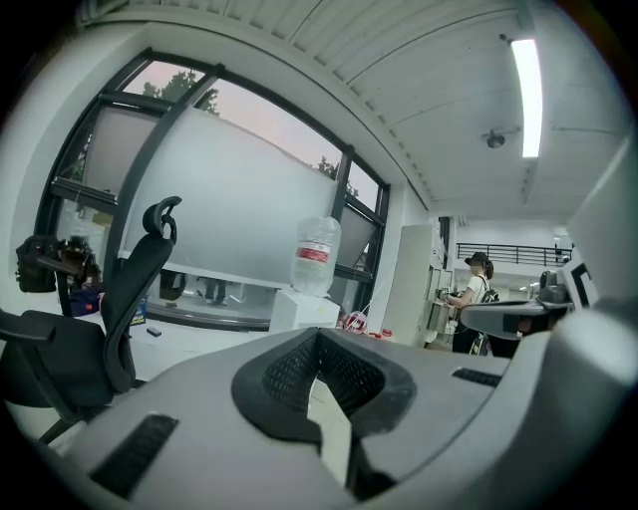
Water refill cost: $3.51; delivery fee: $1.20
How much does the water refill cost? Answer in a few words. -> It costs $3.51.
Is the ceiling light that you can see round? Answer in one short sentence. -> No, the ceiling light is a long, straight strip.
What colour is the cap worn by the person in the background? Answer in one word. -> Black
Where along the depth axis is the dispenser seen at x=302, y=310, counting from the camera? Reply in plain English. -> The dispenser seen at x=302, y=310 has a depth from the camera of 2.3ft.
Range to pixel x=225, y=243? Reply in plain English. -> Pixel x=225, y=243 appears at a camera distance of 3.4ft.
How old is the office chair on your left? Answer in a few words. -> Can't tell from the photo.
